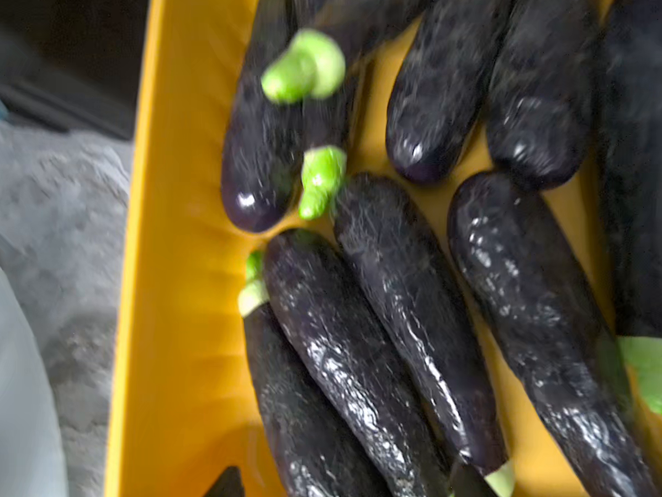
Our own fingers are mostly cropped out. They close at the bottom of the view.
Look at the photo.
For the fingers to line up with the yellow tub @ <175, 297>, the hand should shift 9.0 centimetres to the left.
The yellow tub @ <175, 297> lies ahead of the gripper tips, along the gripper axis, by 9.8 centimetres.
